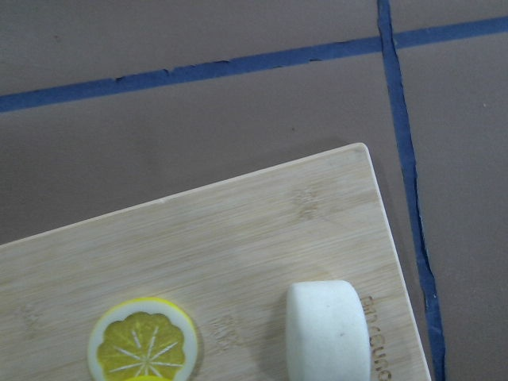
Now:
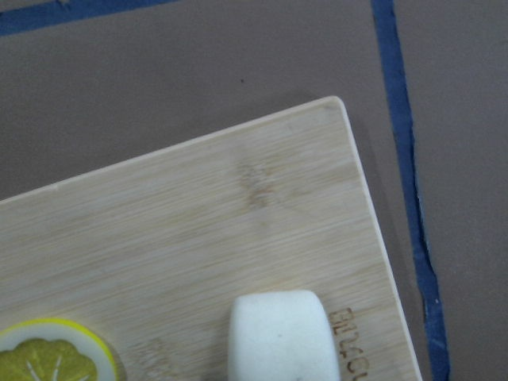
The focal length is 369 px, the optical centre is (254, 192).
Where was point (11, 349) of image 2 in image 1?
[122, 320]
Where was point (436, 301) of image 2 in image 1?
[434, 296]
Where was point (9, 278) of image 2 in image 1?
[123, 266]
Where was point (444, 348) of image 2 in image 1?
[440, 334]
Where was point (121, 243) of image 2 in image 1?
[206, 243]
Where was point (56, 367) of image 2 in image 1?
[153, 335]
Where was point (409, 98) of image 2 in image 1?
[413, 145]
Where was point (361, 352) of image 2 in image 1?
[379, 330]
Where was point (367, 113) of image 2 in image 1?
[382, 155]
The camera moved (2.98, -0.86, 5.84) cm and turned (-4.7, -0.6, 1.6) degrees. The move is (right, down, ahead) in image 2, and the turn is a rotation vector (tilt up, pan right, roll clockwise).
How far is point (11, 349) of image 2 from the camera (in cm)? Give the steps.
Same point in image 1: (122, 320)
Lens distortion: small
Corrected for the turn = (122, 320) rotated by (4.7, 0.6, -1.6) degrees = (133, 290)
Disparity in x = 133 - 11 = 122 px
Pixels from centre = 133 - 254 = -121 px
Depth = (focal length · move right - pixels from centre · move ahead) / disparity = (369 · 2.98 - (-121) · 5.84) / 122 = (1099.62 - (-706.64)) / 122 = 1806.26 / 122 = 14.8 cm
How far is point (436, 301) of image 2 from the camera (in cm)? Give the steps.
Same point in image 1: (434, 296)
Lens distortion: small
Corrected for the turn = (434, 296) rotated by (4.7, 0.6, -1.6) degrees = (438, 259)
Disparity in y = 259 - 301 = -42 px
Pixels from centre = 259 - 192 = 67 px
Depth = (focal length · move down - pixels from centre · move ahead) / disparity = (369 · (-0.86) - 67 · 5.84) / (-42) = (-317.34 - 391.28) / (-42) = -708.62 / (-42) = 16.9 cm
